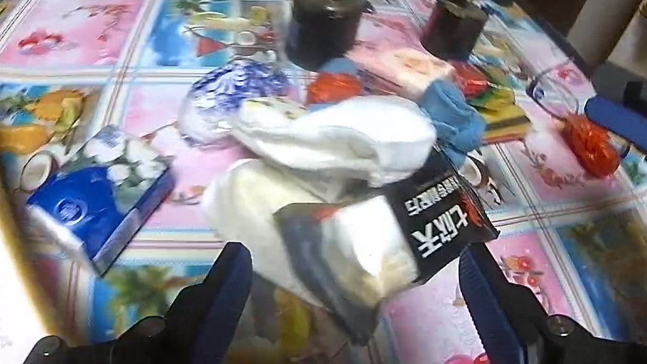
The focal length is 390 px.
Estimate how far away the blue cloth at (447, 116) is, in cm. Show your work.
True size ≈ 5.2 cm
Endpoints: (425, 90), (474, 149)
Apparent size = √((474 - 425)² + (149 - 90)²) = 77 px
Depth = focal length · true size / apparent size = 390 · 5.2 / 77 = 26.3 cm
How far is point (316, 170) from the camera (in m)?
0.20
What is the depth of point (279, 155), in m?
0.20
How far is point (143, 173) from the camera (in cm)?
18.2
